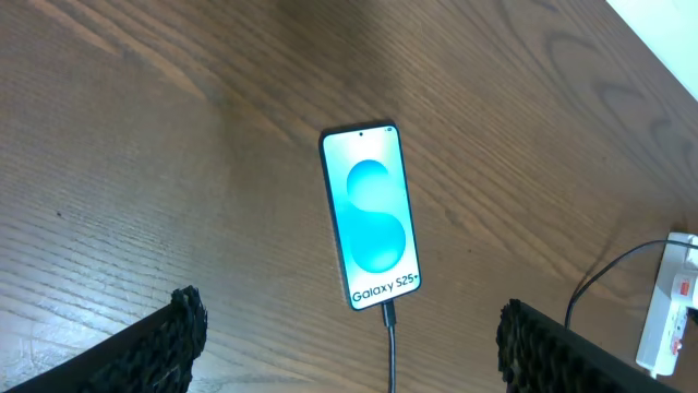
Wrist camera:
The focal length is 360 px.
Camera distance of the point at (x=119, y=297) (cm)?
24.4 centimeters
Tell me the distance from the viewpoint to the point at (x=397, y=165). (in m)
0.319 meters
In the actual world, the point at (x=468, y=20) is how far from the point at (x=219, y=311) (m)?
0.358 meters
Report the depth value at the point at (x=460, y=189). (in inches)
14.3 inches
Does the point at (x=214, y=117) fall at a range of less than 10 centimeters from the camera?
no
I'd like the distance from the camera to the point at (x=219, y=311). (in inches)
10.7 inches
